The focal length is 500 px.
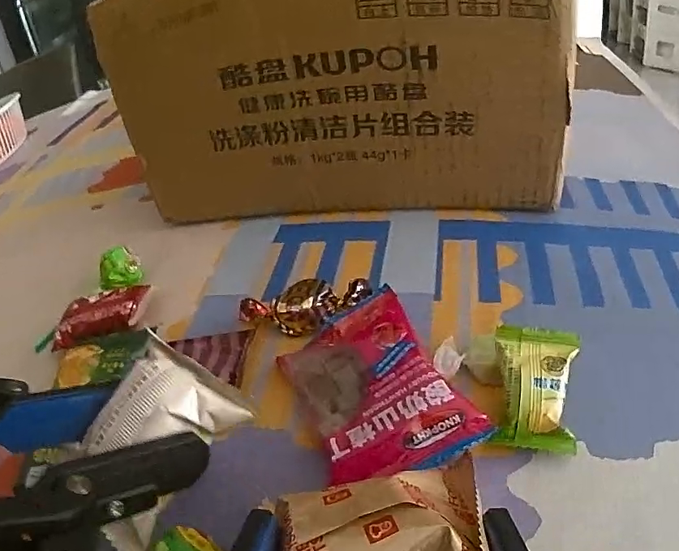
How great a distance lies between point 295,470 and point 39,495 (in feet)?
0.303

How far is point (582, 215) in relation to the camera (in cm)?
24.8

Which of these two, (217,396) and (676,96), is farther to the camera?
(676,96)

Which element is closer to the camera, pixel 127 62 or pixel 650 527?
pixel 650 527

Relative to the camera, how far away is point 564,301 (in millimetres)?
201

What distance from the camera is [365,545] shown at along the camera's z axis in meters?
0.089

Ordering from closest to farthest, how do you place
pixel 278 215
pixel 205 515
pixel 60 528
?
pixel 60 528
pixel 205 515
pixel 278 215

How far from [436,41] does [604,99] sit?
270mm

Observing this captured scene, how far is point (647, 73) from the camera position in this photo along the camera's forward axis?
8.830 feet

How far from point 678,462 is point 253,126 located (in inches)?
9.36

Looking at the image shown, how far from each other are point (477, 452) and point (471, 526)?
65mm

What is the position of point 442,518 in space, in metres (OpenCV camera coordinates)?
(0.021, 0.049, 0.092)

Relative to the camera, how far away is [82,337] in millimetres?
221

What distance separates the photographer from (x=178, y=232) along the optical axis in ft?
0.975

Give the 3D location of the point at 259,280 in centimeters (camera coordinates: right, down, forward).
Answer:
(-3.9, 0.2, 24.4)

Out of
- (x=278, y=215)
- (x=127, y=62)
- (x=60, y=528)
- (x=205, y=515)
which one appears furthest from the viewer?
(x=278, y=215)

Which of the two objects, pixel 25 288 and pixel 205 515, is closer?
pixel 205 515

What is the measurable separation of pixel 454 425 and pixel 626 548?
6.8 cm

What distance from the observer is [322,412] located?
0.532 ft

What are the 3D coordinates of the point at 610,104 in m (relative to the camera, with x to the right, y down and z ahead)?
(0.225, -0.160, 0.371)

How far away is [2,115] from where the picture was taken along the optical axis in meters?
0.576

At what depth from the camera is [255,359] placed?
0.203 m

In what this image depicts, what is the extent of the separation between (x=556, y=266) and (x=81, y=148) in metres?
0.506
